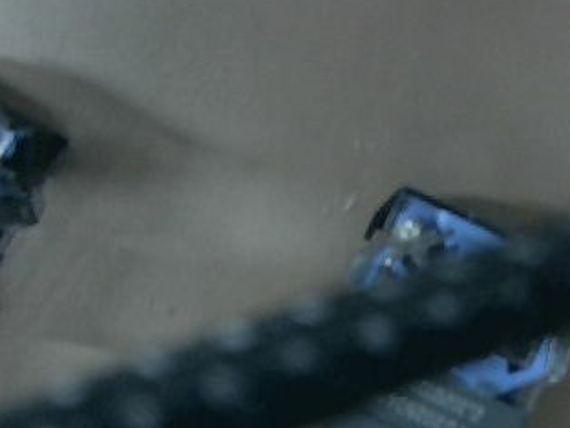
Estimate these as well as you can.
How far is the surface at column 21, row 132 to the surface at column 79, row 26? 3.0 centimetres
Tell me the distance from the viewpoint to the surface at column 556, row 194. 15.8 centimetres
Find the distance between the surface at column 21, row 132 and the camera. 14.5 centimetres
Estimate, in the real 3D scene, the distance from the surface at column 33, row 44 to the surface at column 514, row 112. 9.2 centimetres
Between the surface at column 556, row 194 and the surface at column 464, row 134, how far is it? 2.1 centimetres
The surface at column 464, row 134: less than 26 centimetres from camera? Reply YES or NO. YES
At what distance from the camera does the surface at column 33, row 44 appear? 16.6 centimetres
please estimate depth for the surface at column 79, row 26 16.5 centimetres
